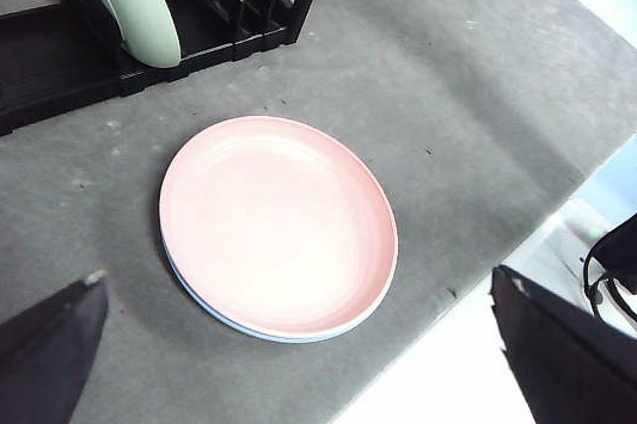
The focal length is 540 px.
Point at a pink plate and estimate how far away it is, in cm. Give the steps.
Pixel: (280, 232)
Endpoints: (173, 159), (381, 298)
Span in pixels = sqrt((381 - 173)**2 + (298 - 159)**2) = 250 px
Physical span ~ 19.9 cm
Distance from the camera = focal length * physical span / span in pixels = 540 * 19.9 / 250 = 43.0 cm
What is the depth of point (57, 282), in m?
0.390
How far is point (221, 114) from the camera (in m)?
0.533
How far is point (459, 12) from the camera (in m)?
0.778
